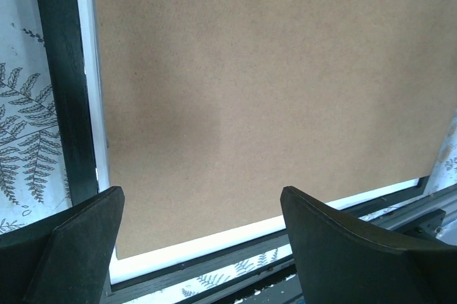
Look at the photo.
Operator: how far in front of the tool tip is the brown board seen at x=270, y=94, along the approach
Use cm. Number only.
Robot: 8.8
Operator: From where this photo was taken, how far away is the narrow white strip seen at x=130, y=267, in cm? Number only.
Robot: 21.1
Operator: can u tell if the narrow white strip seen at x=130, y=267 is left or right of gripper
Robot: left
Operator: What lateral offset do the fingertips have to make up to be aligned with the brown board seen at x=270, y=94, in cm? Number only. Use signs: + is left.
Robot: -5.0
